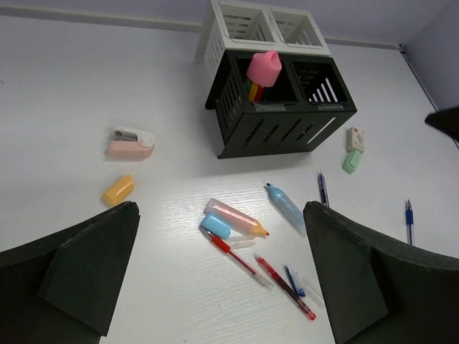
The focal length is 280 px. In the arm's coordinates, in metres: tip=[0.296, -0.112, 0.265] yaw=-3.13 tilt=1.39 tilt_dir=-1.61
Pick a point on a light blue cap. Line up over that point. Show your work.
Light blue cap: pixel (216, 226)
Where the gripper would land: (169, 277)
Offset right in the image ~ 0.057 m
Offset up in the image ~ 0.068 m
Image right, in the arm's axes = (cos(yaw), sin(yaw)) = (cos(-3.13), sin(-3.13)) = (-1.000, -0.012)
Image up, in the arm's axes = (-sin(yaw), cos(yaw)) = (0.012, -1.000)
Move = offset right * image right + offset up * image up = 0.057 * (-1.000, -0.012) + 0.068 * (0.012, -1.000) = (-0.056, -0.069) m
New position = tip + move = (0.296, -0.112) + (-0.056, -0.069) = (0.240, -0.181) m
Distance to move = sqrt((-0.056)**2 + (-0.069)**2) = 0.089 m
Already lined up (within 0.02 m)? 0.089 >= 0.02, so no
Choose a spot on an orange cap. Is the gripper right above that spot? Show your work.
Orange cap: pixel (118, 189)
Where the gripper would land: (169, 277)
Offset right in the image ~ -0.081 m
Offset up in the image ~ 0.106 m
Image right, in the arm's axes = (cos(yaw), sin(yaw)) = (cos(-3.13), sin(-3.13)) = (-1.000, -0.012)
Image up, in the arm's axes = (-sin(yaw), cos(yaw)) = (0.012, -1.000)
Move = offset right * image right + offset up * image up = -0.081 * (-1.000, -0.012) + 0.106 * (0.012, -1.000) = (0.082, -0.105) m
New position = tip + move = (0.296, -0.112) + (0.082, -0.105) = (0.378, -0.217) m
Distance to move = sqrt(0.082**2 + (-0.105)**2) = 0.133 m
Lined up (within 0.02 m)? 0.133 >= 0.02, so no
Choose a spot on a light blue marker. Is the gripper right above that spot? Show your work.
Light blue marker: pixel (286, 205)
Where the gripper would land: (169, 277)
Offset right in the image ~ 0.174 m
Offset up in the image ~ 0.118 m
Image right, in the arm's axes = (cos(yaw), sin(yaw)) = (cos(-3.13), sin(-3.13)) = (-1.000, -0.012)
Image up, in the arm's axes = (-sin(yaw), cos(yaw)) = (0.012, -1.000)
Move = offset right * image right + offset up * image up = 0.174 * (-1.000, -0.012) + 0.118 * (0.012, -1.000) = (-0.173, -0.120) m
New position = tip + move = (0.296, -0.112) + (-0.173, -0.120) = (0.123, -0.232) m
Distance to move = sqrt((-0.173)**2 + (-0.120)**2) = 0.211 m
Lined up (within 0.02 m)? 0.211 >= 0.02, so no
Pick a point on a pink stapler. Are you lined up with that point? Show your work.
Pink stapler: pixel (130, 143)
Where the gripper would land: (169, 277)
Offset right in the image ~ -0.076 m
Offset up in the image ~ 0.174 m
Image right, in the arm's axes = (cos(yaw), sin(yaw)) = (cos(-3.13), sin(-3.13)) = (-1.000, -0.012)
Image up, in the arm's axes = (-sin(yaw), cos(yaw)) = (0.012, -1.000)
Move = offset right * image right + offset up * image up = -0.076 * (-1.000, -0.012) + 0.174 * (0.012, -1.000) = (0.078, -0.173) m
New position = tip + move = (0.296, -0.112) + (0.078, -0.173) = (0.374, -0.285) m
Distance to move = sqrt(0.078**2 + (-0.173)**2) = 0.190 m
Lined up (within 0.02 m)? 0.190 >= 0.02, so no
